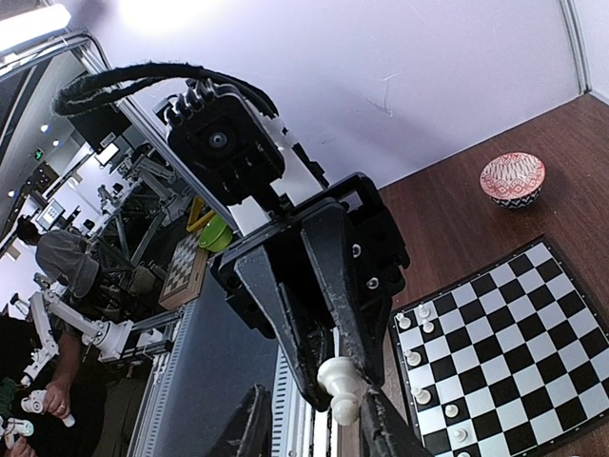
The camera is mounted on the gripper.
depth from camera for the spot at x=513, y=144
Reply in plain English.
The depth of the spot at x=513, y=144 is 57.5cm.
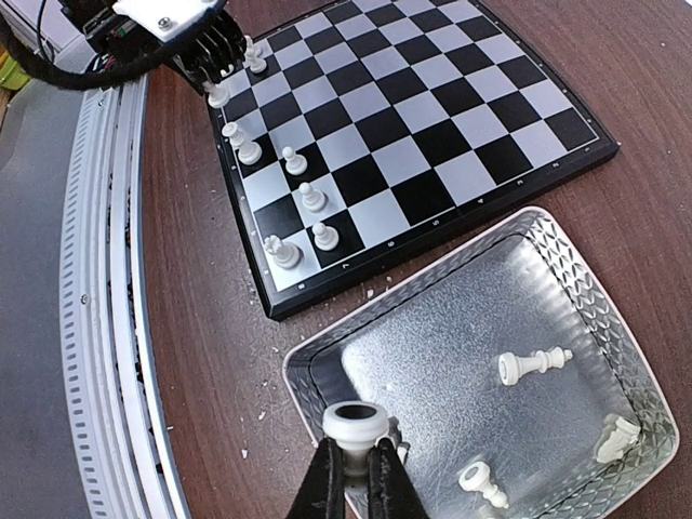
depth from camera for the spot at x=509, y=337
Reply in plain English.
The depth of the spot at x=509, y=337 is 20.9cm.
